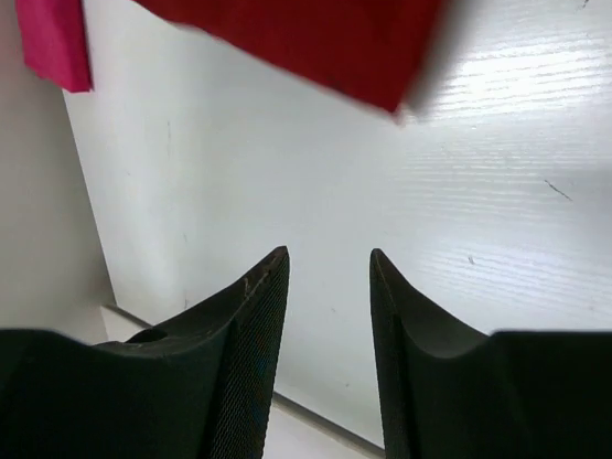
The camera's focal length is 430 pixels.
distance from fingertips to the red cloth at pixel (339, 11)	8 inches
